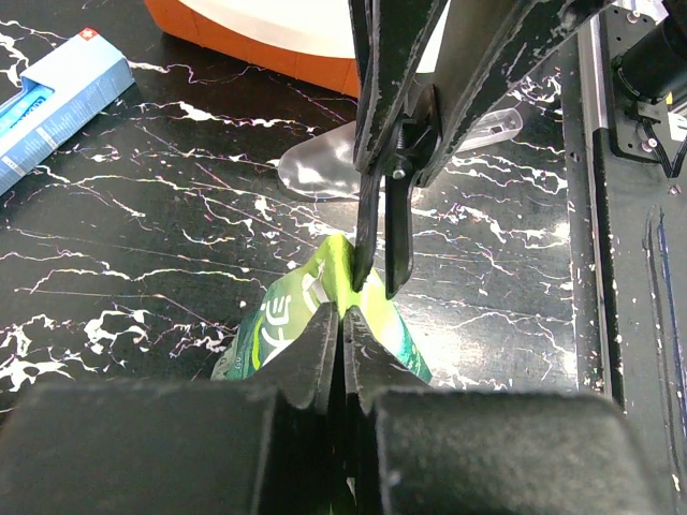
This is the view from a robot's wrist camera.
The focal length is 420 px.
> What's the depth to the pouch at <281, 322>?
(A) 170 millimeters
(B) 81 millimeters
(A) 170 millimeters
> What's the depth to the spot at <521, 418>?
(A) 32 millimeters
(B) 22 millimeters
(A) 32 millimeters
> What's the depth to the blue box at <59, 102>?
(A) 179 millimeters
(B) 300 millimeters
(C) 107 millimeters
(B) 300 millimeters
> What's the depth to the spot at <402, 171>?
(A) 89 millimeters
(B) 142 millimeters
(B) 142 millimeters
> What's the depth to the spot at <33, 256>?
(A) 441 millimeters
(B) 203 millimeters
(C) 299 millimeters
(C) 299 millimeters
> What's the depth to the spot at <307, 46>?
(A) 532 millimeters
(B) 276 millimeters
(B) 276 millimeters
